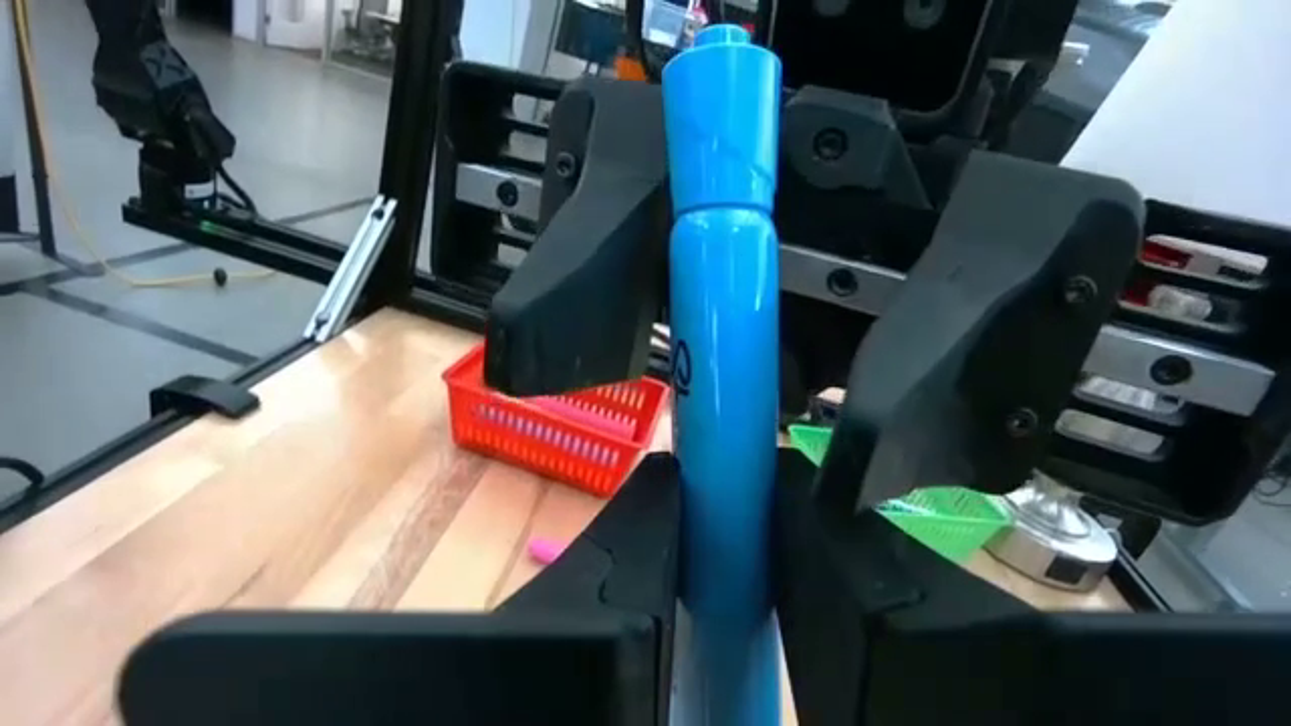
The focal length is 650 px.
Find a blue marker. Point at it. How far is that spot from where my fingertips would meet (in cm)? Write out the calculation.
Where the fingertips would meet: pixel (711, 477), depth: about 10.9 cm
Blue marker: pixel (723, 77), depth: about 9.5 cm
Ahead = object depth - fingertip depth = 9.5 - 10.9 = -1.4 cm
Right of the fingertips: about 0.0 cm
Down from the fingertips: about -6.1 cm
Straight-line distance = sqrt(ahead^2 + right^2 + down^2) = sqrt((-1.4)^2 + 0.0^2 + (-6.1)^2) = 6.3 cm
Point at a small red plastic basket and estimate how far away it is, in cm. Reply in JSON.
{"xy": [575, 436], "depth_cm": 45.4}
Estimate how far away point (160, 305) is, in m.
2.057
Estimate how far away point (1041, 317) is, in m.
0.112
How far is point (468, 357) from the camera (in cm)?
48.1
